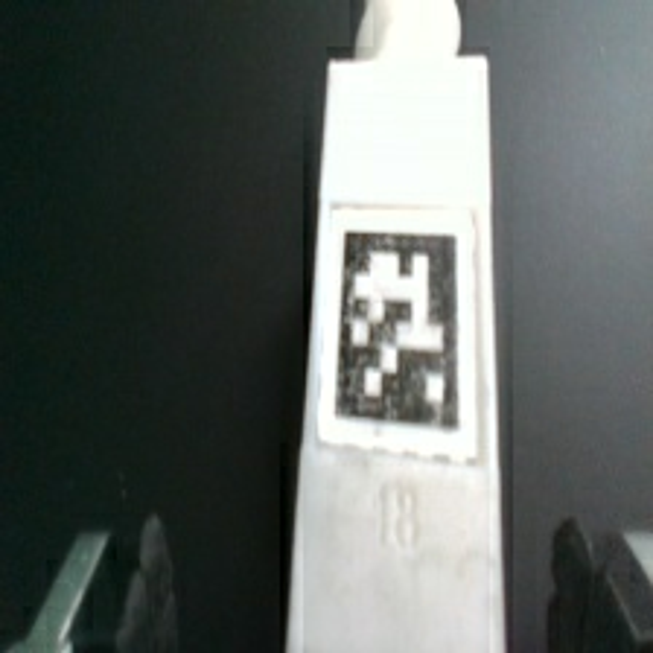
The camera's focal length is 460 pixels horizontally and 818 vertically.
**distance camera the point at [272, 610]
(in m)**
0.100m.

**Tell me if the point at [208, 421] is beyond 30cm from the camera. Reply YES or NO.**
NO.

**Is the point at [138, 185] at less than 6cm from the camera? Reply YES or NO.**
NO.

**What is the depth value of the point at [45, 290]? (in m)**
0.128m.

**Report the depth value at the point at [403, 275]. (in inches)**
3.2in.

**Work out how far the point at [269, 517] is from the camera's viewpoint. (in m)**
0.105m.

